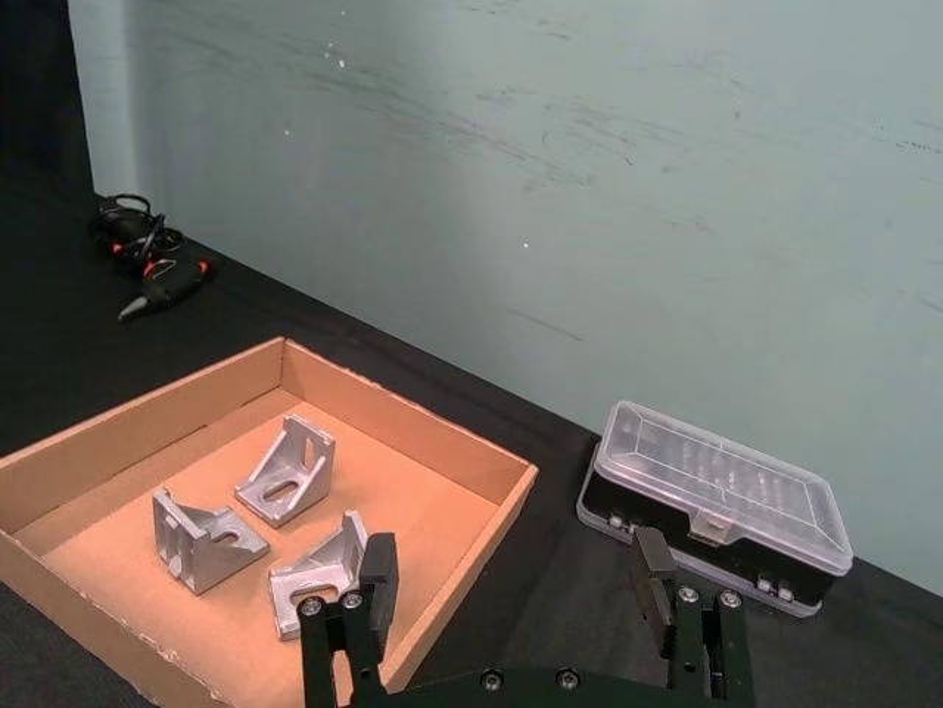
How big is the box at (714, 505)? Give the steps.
Physical size ≈ 15.6 cm
Edge pixels: (596, 455), (850, 564)
Apparent size = √((850 − 596)² + (564 − 455)²) = 276 px
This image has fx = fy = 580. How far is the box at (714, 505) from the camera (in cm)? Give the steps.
Distance from the camera = focal length × physical size / apparent size = 580 × 15.6 / 276 = 32.8 cm
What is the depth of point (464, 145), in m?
0.73
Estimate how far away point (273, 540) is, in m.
0.30
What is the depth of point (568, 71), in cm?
64.1
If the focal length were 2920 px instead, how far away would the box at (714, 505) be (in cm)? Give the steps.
Distance from the camera = focal length × physical size / apparent size = 2920 × 15.6 / 276 = 165.0 cm
